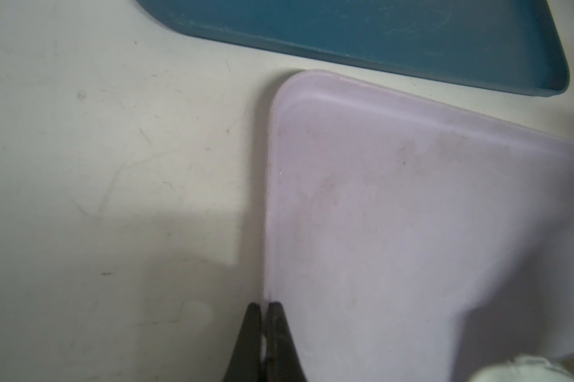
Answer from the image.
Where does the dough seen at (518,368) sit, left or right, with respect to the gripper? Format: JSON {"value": "right"}
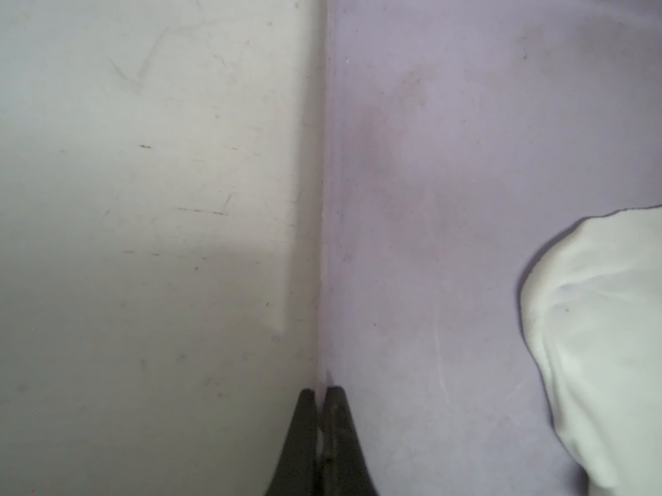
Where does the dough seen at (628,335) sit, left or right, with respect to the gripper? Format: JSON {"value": "right"}
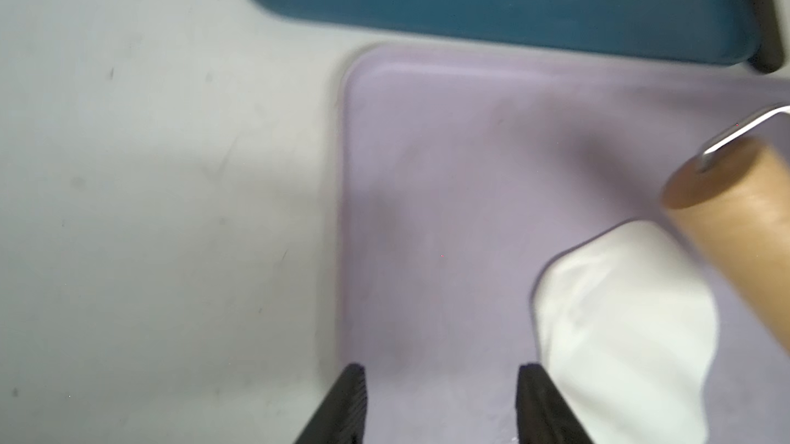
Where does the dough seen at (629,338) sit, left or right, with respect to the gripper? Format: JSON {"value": "right"}
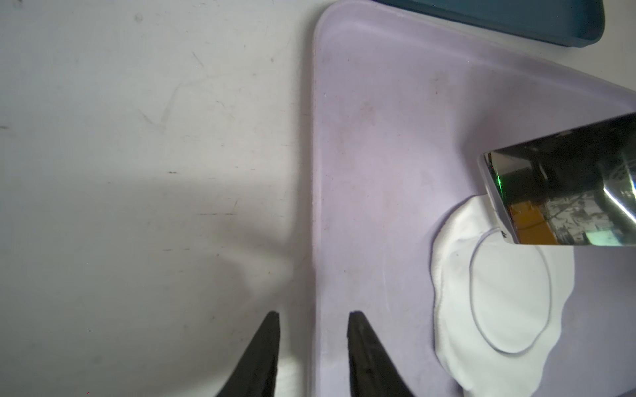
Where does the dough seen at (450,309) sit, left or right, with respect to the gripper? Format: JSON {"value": "right"}
